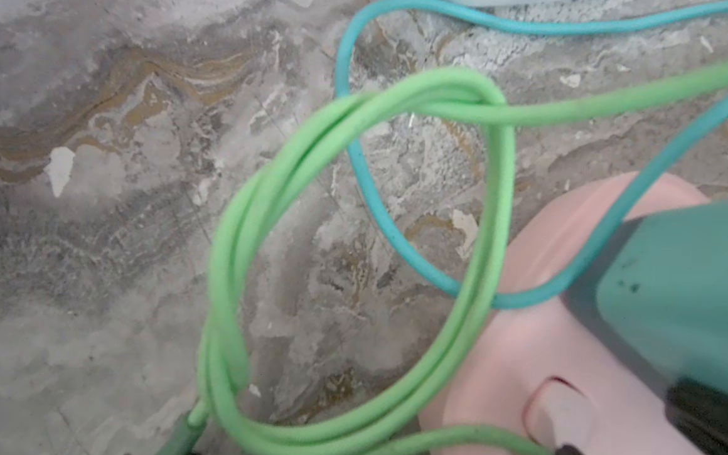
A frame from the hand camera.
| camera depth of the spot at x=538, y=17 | 13.9 centimetres |
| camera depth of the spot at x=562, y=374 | 9.9 centimetres |
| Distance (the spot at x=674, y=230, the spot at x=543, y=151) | 6.4 centimetres |
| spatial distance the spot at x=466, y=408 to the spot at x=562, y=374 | 2.4 centimetres |
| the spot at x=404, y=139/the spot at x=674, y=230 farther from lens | the spot at x=404, y=139 |
